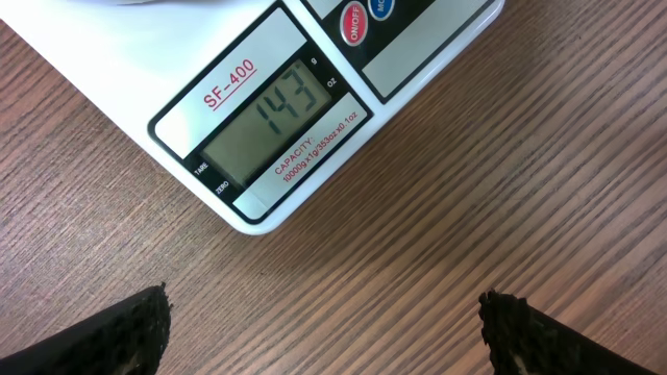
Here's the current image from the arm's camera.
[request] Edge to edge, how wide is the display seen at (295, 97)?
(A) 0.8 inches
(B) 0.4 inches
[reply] (A)
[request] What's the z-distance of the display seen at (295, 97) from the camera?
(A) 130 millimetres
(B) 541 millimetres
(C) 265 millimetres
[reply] (A)
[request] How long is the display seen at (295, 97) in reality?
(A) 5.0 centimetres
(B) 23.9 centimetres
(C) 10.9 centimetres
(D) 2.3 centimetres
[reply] (A)
